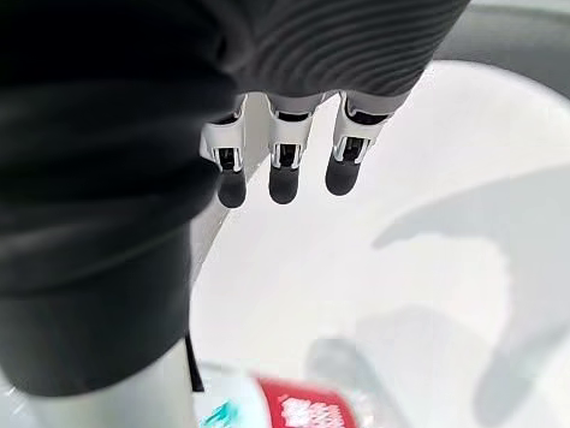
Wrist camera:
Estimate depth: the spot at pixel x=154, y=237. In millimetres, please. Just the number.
55

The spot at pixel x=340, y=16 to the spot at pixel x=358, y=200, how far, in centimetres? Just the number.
26.2

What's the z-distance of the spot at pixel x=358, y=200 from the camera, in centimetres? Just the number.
32.2

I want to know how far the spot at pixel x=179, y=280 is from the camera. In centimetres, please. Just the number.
6.6

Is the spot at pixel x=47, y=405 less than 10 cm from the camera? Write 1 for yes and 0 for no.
1

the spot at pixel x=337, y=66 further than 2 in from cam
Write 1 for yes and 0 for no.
1

